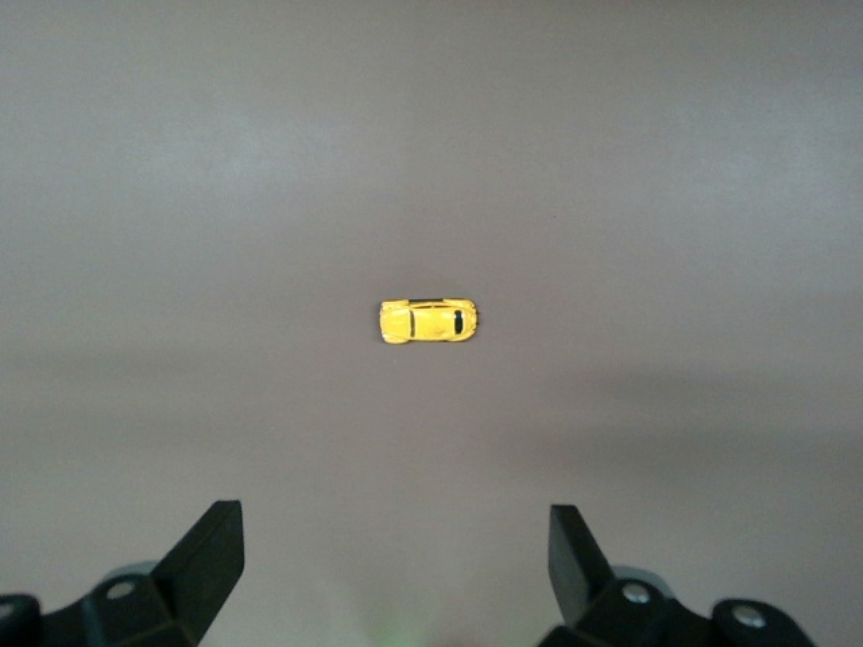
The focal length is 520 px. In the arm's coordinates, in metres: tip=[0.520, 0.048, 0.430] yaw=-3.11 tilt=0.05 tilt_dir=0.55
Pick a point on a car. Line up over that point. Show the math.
Car: pixel (426, 321)
Going straight down, the gripper lands at: (438, 328)
Offset right in the image ≈ -0.013 m
Offset up in the image ≈ 0.007 m
Image right, in the arm's axes = (cos(yaw), sin(yaw)) = (cos(-3.11), sin(-3.11)) = (-1.000, -0.032)
Image up, in the arm's axes = (-sin(yaw), cos(yaw)) = (0.032, -1.000)
Move = offset right × image right + offset up × image up = -0.013 × (-1.000, -0.032) + 0.007 × (0.032, -1.000) = (0.013, -0.007) m
Goal = tip + move = (0.520, 0.048) + (0.013, -0.007) = (0.533, 0.041) m
Distance to move = √(0.013² + (-0.007)²) = 0.015 m
Lined up before moving (within 0.02 m)? 0.015 < 0.02, so yes
